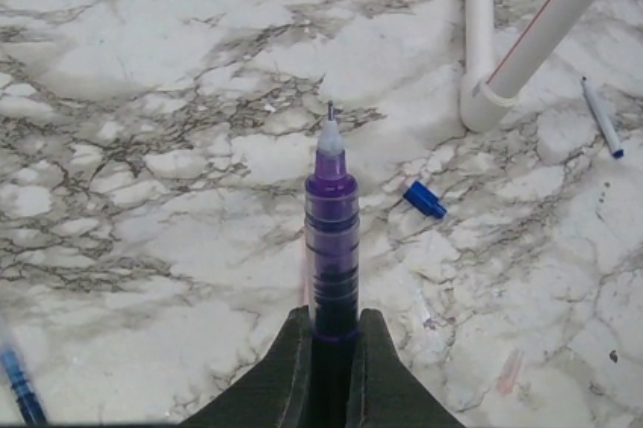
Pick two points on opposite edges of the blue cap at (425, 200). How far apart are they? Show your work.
Real span ≈ 3.5 cm
Endpoints: (408, 186), (444, 217)
Apparent span = √((444 - 408)² + (217 - 186)²) = 48 px
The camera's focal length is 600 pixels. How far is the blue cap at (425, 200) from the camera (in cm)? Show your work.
Distance = focal length × real span / apparent span = 600 × 3.5 / 48 = 43.8 cm
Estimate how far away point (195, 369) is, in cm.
35.2
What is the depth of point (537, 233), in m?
0.475
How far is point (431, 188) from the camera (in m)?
0.459
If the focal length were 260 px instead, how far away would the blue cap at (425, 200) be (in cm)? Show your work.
Distance = focal length × real span / apparent span = 260 × 3.5 / 48 = 19.0 cm
